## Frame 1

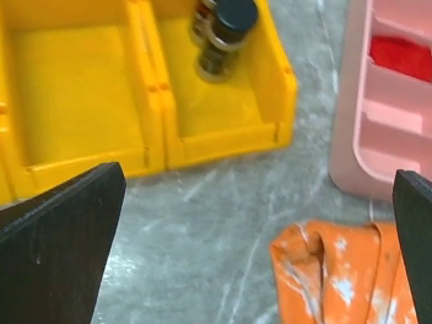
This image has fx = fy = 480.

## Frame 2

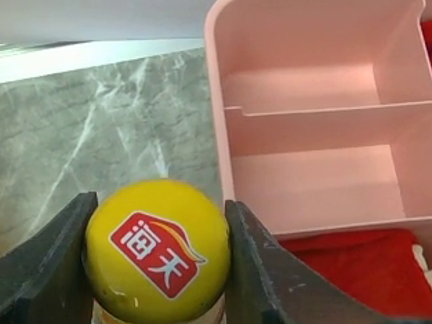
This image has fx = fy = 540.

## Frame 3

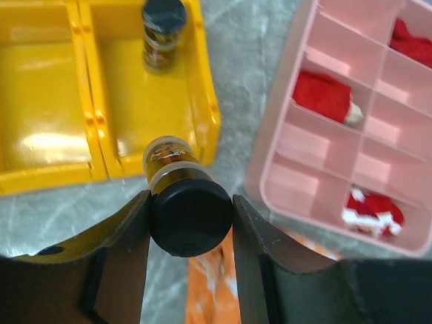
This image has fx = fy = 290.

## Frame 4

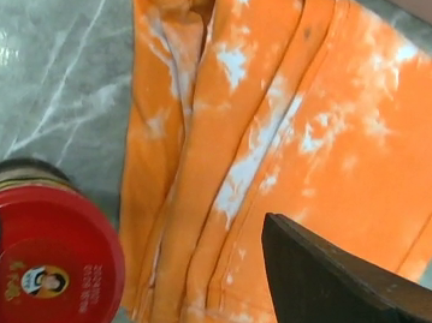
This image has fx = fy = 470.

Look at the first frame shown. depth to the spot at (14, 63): 17.9 in
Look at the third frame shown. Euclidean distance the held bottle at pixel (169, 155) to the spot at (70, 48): 9.8 in
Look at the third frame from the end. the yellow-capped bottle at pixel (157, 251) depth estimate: 4.5 in
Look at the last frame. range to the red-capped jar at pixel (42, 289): 6.0 in
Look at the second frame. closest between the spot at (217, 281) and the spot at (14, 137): the spot at (217, 281)
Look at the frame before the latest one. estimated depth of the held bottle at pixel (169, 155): 7.1 in
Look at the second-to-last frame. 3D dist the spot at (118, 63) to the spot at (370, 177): 15.2 in
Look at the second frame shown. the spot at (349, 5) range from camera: 11.3 in
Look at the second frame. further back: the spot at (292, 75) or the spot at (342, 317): the spot at (292, 75)
